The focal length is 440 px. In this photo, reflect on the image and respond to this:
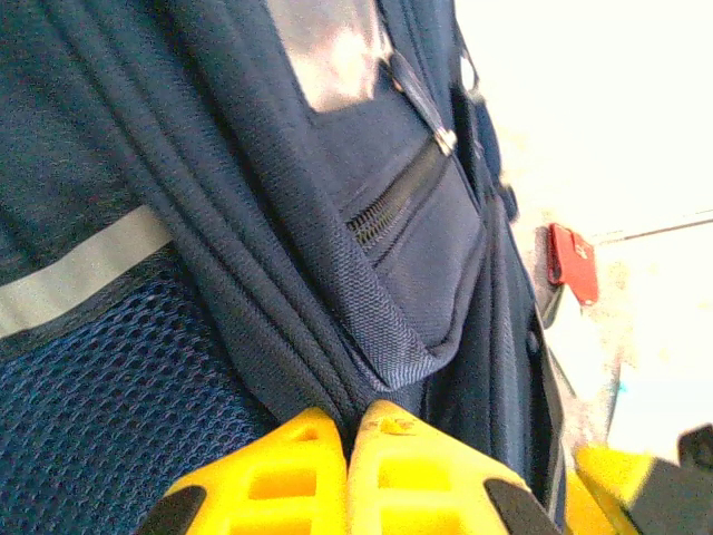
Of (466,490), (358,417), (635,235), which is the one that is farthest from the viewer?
(635,235)

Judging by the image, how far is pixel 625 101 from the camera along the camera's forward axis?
0.495 m

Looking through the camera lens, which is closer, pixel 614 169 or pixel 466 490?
pixel 466 490

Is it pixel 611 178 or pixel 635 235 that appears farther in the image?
pixel 635 235

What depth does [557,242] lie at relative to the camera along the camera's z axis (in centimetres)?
49.7

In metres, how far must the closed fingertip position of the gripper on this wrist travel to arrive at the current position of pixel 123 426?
0.063

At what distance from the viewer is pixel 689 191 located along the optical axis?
63.9cm

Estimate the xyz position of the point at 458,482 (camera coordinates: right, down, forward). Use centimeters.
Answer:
(1.6, 3.2, 6.4)

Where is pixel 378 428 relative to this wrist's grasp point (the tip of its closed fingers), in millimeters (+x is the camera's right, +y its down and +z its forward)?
(4, -6, -14)

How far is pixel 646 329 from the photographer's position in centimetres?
71.2

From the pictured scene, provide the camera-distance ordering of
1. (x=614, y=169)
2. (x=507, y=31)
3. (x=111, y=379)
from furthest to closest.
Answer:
(x=614, y=169) → (x=507, y=31) → (x=111, y=379)

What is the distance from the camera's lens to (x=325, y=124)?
4.78 inches

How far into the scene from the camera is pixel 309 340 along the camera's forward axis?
88mm

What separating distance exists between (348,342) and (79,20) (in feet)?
0.252

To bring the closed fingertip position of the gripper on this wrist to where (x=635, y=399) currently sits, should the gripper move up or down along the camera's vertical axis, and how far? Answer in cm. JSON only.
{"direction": "down", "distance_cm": 13.7}

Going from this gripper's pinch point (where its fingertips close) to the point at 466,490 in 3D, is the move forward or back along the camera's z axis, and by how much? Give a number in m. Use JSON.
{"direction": "back", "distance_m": 0.033}

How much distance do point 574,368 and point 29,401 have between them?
0.519 metres

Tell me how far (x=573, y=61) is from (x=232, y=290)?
0.499 meters

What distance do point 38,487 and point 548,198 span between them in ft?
1.812

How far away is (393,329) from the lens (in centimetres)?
9.6

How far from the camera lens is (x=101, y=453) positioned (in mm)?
110

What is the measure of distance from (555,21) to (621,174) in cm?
29.9

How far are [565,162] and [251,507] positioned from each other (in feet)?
2.118

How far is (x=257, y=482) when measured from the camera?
6.9cm

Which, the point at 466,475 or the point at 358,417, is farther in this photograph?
the point at 358,417

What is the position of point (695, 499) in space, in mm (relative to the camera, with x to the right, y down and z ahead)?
(174, 117, 220)

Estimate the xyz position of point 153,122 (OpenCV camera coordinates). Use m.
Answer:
(-0.036, -0.027, 0.080)
